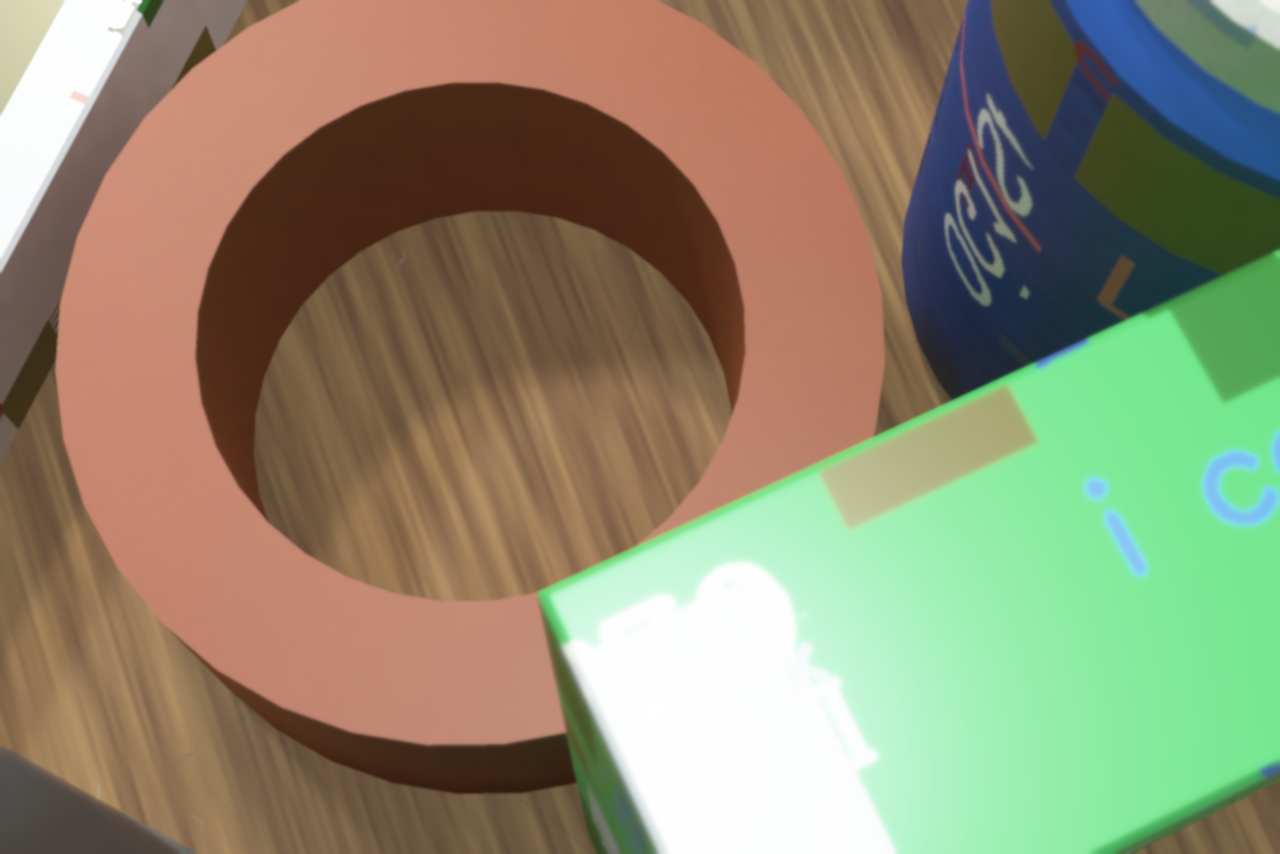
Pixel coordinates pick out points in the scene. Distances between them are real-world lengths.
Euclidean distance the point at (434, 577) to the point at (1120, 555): 18.5 cm
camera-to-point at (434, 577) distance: 34.7 cm
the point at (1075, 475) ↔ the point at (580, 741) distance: 6.3 cm
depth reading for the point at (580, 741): 21.8 cm
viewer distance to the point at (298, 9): 32.2 cm
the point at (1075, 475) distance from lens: 17.8 cm
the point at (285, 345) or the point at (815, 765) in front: the point at (815, 765)
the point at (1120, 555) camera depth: 17.6 cm
